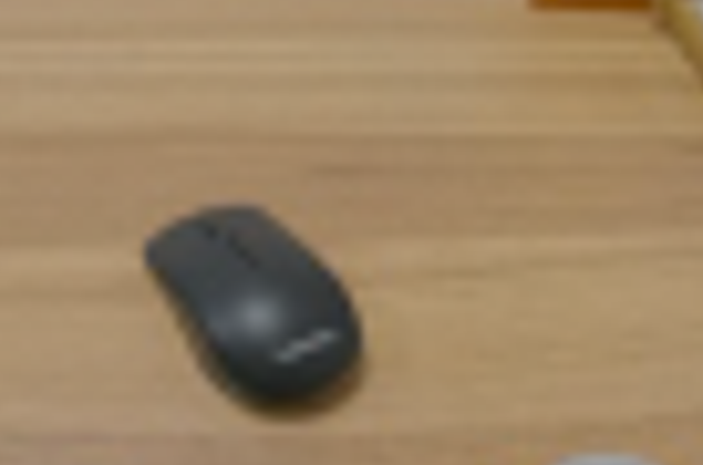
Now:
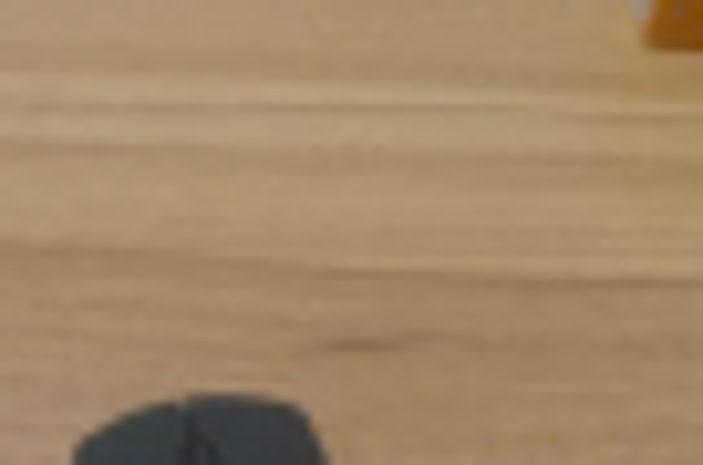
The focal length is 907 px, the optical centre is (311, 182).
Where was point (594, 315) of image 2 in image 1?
[477, 156]
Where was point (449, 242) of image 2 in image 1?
[390, 121]
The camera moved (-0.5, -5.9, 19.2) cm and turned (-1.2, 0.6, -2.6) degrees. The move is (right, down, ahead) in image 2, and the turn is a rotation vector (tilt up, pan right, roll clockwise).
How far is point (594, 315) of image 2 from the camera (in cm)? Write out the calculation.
In image 1: (477, 156)
Lens distortion: too large to triangulate
Depth by eye ~ 26.2 cm
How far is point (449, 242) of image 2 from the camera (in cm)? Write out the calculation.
In image 1: (390, 121)
Lens distortion: small
Corrected for the turn = (390, 121) rotated by (1.2, -0.6, 2.6) degrees = (384, 105)
Parallax in y = 105 - 242 = -137 px
Pixels from centre = 105 - 182 = -77 px
Depth = (focal length * move down - pixels from centre * move ahead) / parallax = (907 * (-5.9) - (-77) * 19.2) / (-137) = (-5351.3 - (-1478.4)) / (-137) = -3872.9 / (-137) = 28.3 cm
